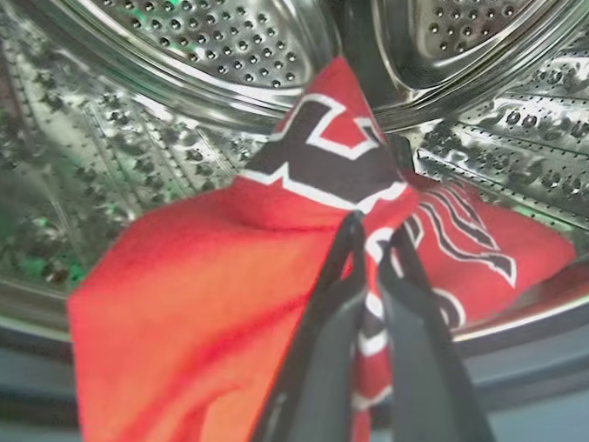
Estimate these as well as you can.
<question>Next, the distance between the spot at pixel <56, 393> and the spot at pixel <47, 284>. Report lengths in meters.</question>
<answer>0.045 m.</answer>
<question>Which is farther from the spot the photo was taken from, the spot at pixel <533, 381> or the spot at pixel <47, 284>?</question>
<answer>The spot at pixel <47, 284>.</answer>
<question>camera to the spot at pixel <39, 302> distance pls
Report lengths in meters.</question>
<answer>0.186 m.</answer>
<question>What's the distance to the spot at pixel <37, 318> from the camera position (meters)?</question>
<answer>0.183 m.</answer>
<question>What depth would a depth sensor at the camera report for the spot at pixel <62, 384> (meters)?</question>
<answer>0.176 m.</answer>
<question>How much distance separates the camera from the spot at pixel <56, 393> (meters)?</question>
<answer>0.173 m.</answer>
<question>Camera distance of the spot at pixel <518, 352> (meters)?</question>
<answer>0.174 m.</answer>
